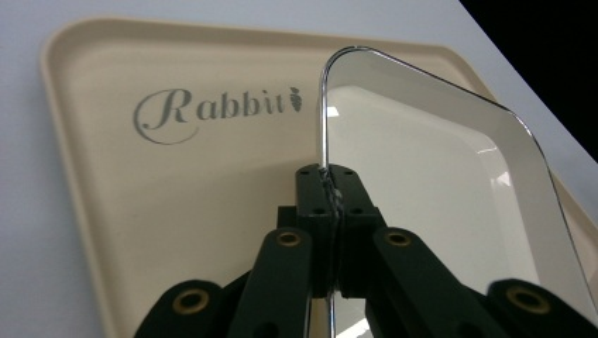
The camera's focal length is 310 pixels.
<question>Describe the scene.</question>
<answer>A black gripper pinches the thin, shiny rim of a pale container with rounded corners. Behind it, a beige tray printed with the word "Rabbit" lies on a pale surface. The upper right corner of the view is dark.</answer>
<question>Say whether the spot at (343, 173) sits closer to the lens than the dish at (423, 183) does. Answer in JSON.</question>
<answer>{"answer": true}</answer>
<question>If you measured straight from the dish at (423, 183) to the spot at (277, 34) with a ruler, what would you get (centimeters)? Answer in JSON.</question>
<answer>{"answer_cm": 13.9}</answer>
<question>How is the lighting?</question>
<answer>Dim, with some bright reflections</answer>
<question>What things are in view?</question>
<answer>Beige tray, shiny-rimmed pale container, black gripper, pale surface</answer>
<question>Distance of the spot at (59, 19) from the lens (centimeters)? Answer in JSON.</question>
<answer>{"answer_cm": 15.0}</answer>
